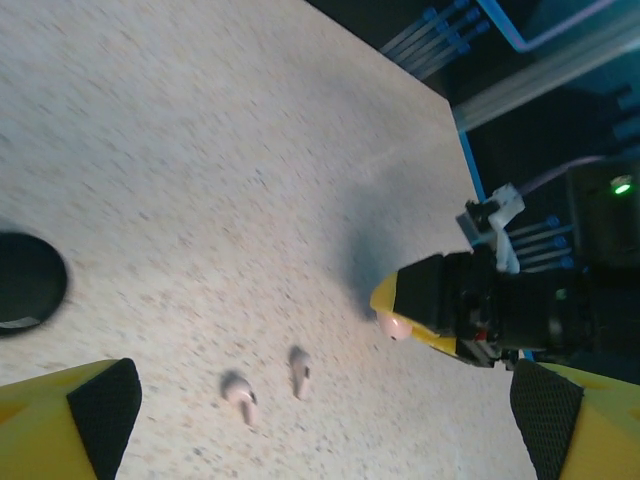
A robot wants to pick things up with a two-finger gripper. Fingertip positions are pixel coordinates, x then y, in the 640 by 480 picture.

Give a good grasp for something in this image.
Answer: [[283, 377], [312, 375]]

